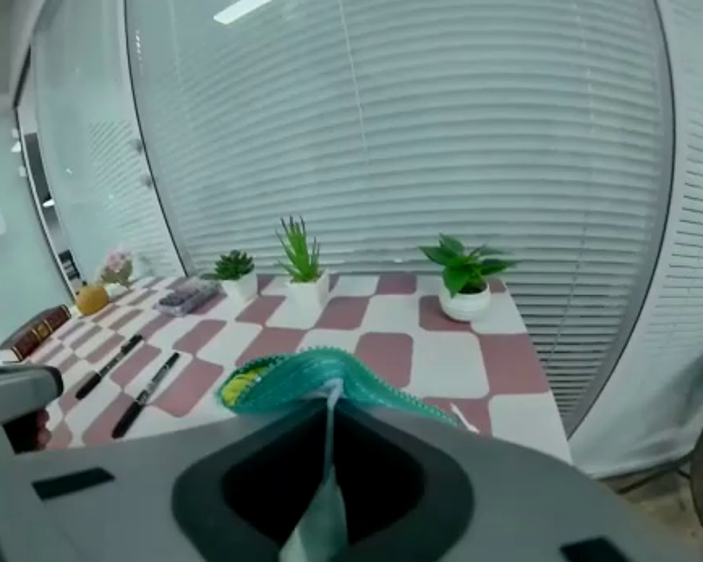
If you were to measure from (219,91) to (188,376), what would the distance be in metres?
0.515

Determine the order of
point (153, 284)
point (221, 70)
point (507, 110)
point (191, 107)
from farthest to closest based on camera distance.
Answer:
point (153, 284), point (191, 107), point (221, 70), point (507, 110)

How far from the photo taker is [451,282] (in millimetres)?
242

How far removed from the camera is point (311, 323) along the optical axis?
0.329 metres

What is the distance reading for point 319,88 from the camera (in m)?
0.341

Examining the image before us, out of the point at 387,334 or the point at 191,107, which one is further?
the point at 191,107

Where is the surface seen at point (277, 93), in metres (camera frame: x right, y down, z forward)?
(-0.124, -0.332, 0.359)

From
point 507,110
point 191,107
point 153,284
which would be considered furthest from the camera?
point 153,284

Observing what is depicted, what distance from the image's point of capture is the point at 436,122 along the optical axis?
324 millimetres

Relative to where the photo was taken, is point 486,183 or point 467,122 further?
point 486,183

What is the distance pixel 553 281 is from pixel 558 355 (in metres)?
0.190

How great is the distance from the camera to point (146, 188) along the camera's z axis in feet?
1.637

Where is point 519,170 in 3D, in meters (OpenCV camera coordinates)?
(0.256, -0.167, 0.319)

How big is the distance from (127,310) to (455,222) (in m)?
0.733

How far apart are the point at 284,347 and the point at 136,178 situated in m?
0.681

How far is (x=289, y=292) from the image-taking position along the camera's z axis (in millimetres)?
424

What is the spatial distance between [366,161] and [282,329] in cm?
29.6

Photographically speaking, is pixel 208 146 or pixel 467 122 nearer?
pixel 467 122

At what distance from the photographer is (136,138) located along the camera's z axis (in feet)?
1.431

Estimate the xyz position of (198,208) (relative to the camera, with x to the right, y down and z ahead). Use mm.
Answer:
(-370, -180, 520)

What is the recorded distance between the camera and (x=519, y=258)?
38.0 cm

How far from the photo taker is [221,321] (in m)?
0.362

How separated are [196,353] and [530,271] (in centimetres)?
54.6
